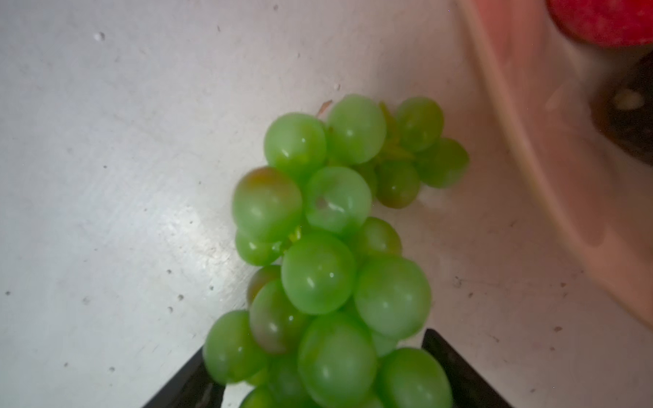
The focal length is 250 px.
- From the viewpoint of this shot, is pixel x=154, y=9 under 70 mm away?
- No
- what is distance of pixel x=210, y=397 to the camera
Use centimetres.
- I'd say 8.0 cm.
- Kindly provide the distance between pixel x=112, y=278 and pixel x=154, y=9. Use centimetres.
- Looks like 10.7 cm.
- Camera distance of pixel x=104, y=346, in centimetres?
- Its depth is about 10.9 cm.
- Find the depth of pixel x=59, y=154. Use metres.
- Approximately 0.102 m.
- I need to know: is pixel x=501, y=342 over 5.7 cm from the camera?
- Yes
